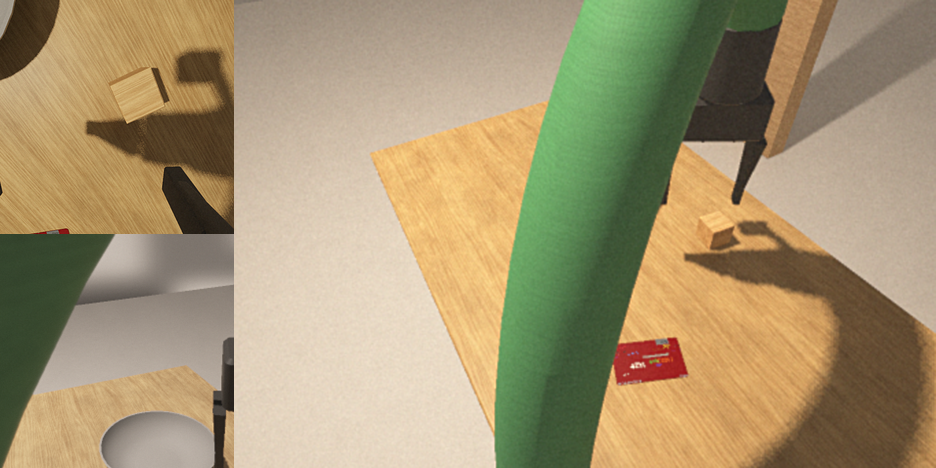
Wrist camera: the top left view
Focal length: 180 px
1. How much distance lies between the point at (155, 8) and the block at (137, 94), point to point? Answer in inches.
3.4 inches
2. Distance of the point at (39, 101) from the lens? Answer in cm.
18.2 centimeters
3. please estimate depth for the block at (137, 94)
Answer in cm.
15.4 centimeters
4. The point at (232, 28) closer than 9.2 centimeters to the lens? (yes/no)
no
